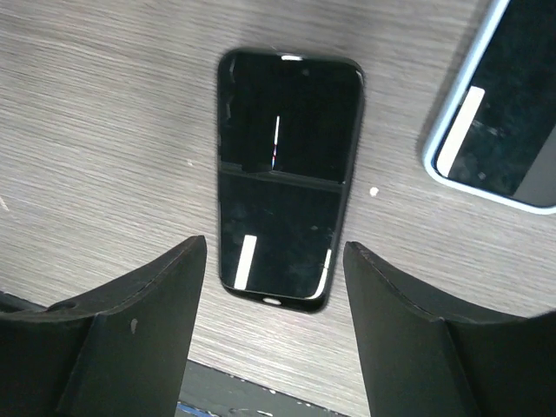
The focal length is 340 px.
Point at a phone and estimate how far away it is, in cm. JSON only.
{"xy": [290, 108], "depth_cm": 17.2}
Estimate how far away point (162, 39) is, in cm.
18.8
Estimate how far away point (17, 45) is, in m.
0.207
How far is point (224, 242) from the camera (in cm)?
21.8
